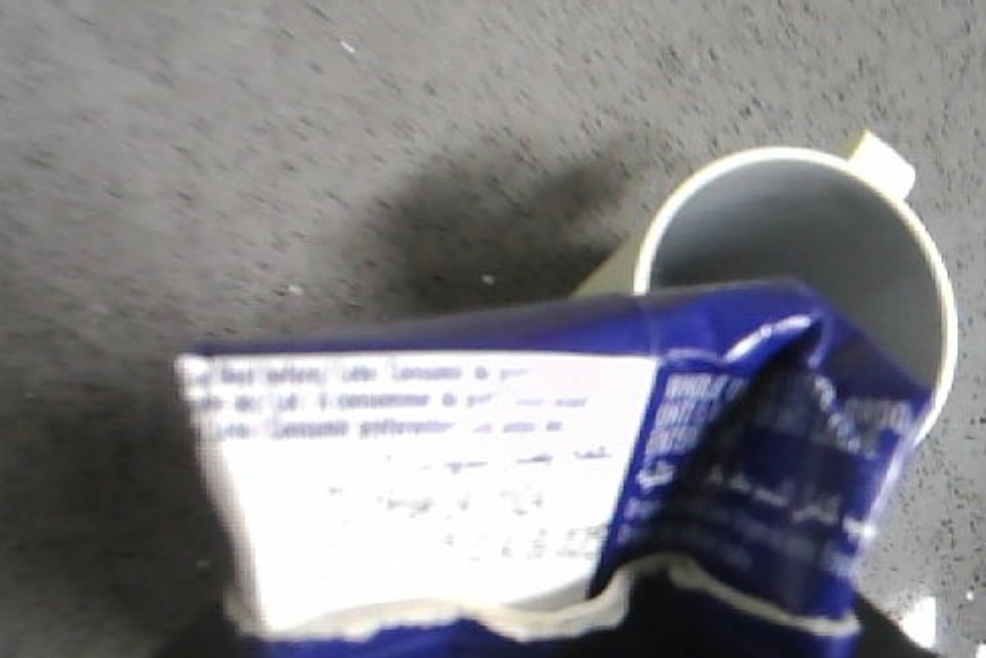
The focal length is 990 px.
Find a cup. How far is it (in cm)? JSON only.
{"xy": [820, 219], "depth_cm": 26.2}
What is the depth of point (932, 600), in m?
0.332
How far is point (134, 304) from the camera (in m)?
0.298
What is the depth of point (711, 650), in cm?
8.8
